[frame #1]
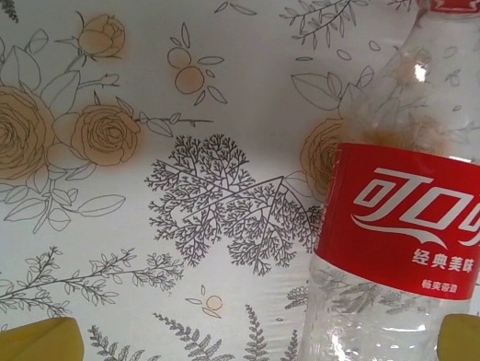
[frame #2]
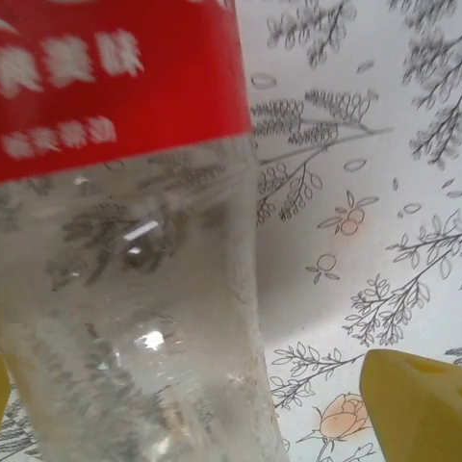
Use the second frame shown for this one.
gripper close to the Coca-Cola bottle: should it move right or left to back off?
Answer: right
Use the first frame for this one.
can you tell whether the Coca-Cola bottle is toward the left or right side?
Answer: right
